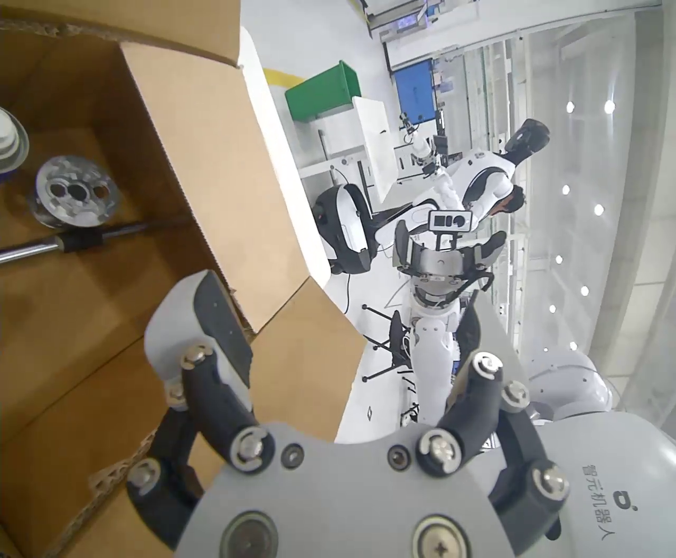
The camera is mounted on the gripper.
Which is the more faraway one, the point at <615, 178> or the point at <198, 394>?
=> point at <615, 178>
the depth at the point at <343, 304> (centimetres)? Number only.
=> 239
What's the depth of the point at <308, 224> in this frame (centimetres)? Number only.
=> 66
Is it the case that the point at <384, 429> is closer to the camera than the point at <471, 12>?
=> Yes
Give the depth of the point at <234, 88> relative to the camera. Give it in centimetres. Number only.
=> 22
Estimate the true distance between the point at <234, 88> and the point at <615, 178>. Give it in centimetres. Number only.
=> 582
